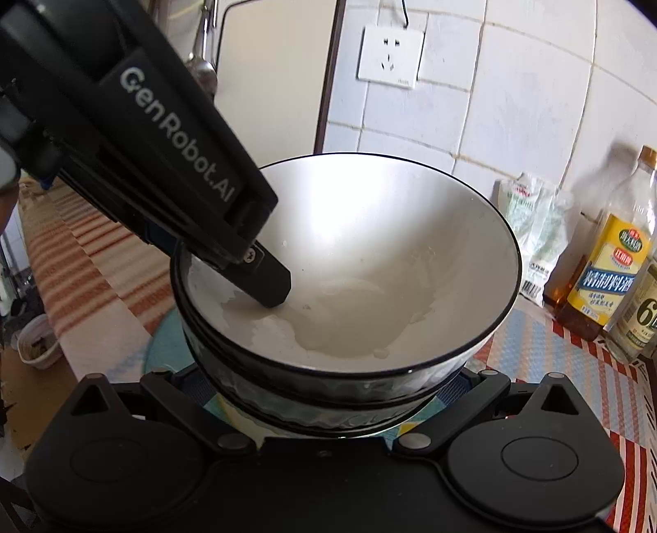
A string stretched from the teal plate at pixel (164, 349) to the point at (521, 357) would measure 31.8 cm.
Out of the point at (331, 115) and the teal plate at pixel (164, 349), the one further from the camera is the point at (331, 115).
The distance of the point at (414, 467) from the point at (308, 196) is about 12.2 cm.
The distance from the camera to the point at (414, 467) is 4.9 cm.
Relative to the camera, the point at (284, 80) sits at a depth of 41.2 cm.
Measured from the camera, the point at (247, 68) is 43.8 cm away.
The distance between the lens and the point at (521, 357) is 25.9 cm.
